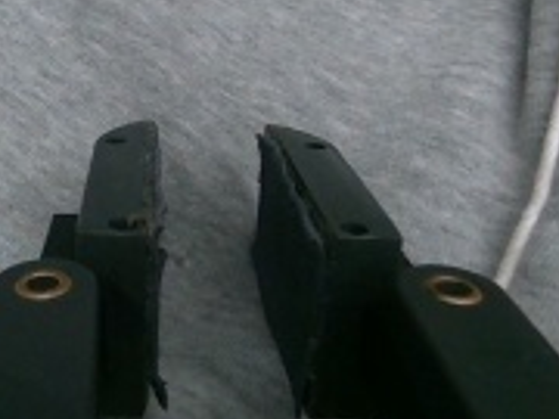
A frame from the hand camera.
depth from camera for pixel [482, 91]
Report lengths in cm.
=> 12.4 centimetres
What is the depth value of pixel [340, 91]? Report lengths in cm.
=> 11.6 centimetres
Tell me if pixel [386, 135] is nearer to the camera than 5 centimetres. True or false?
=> false
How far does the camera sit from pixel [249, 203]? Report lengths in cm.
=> 10.4 centimetres
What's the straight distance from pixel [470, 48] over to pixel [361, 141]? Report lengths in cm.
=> 4.0 centimetres
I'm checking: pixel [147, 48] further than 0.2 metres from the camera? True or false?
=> false
